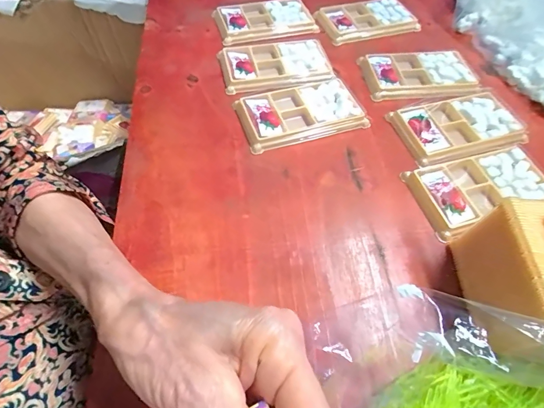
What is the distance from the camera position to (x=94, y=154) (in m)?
0.43

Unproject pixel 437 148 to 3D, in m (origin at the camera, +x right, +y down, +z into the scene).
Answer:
(0.178, -0.060, 0.364)

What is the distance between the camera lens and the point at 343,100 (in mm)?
388

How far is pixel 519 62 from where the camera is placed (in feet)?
1.49

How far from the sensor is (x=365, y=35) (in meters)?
0.51

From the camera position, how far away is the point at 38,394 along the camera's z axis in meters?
0.24

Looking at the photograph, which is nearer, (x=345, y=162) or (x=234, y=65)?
(x=345, y=162)

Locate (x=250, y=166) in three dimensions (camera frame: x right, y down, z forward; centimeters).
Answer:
(-2.2, -3.9, 34.9)

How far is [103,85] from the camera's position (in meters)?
0.80

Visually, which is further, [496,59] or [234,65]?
[496,59]

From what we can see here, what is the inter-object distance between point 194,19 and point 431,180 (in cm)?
40.7

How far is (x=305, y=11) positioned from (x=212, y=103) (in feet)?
0.72

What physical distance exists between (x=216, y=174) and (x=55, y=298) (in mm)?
173

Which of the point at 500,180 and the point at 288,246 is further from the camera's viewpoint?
the point at 500,180

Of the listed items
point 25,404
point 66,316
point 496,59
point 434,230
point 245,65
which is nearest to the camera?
point 25,404

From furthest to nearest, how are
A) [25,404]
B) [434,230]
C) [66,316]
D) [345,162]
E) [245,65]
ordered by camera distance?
1. [245,65]
2. [345,162]
3. [434,230]
4. [66,316]
5. [25,404]

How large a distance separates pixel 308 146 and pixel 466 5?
436 mm

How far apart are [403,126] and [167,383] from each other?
13.69 inches

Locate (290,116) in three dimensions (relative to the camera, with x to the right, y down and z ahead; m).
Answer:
(0.022, -0.103, 0.398)

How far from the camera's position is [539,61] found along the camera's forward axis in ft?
1.45

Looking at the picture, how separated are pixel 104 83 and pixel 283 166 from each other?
2.127ft

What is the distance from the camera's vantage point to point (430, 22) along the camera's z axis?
0.53m

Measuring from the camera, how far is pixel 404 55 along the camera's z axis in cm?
45.0
